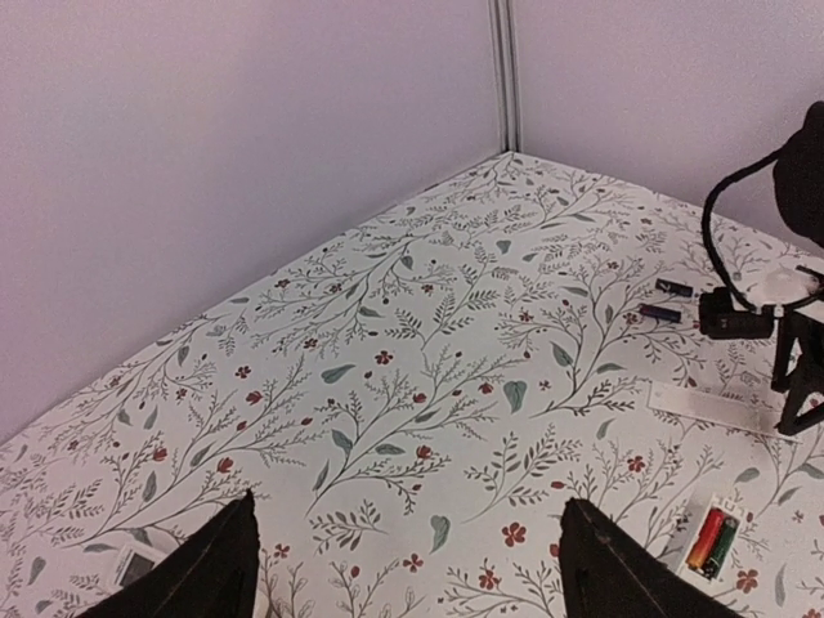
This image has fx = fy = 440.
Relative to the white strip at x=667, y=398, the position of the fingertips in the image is lower.
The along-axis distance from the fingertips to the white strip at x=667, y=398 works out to 0.19 m.
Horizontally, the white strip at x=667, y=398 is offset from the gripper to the right.
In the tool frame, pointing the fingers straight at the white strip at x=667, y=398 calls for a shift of 0.21 m right and 0.12 m down.
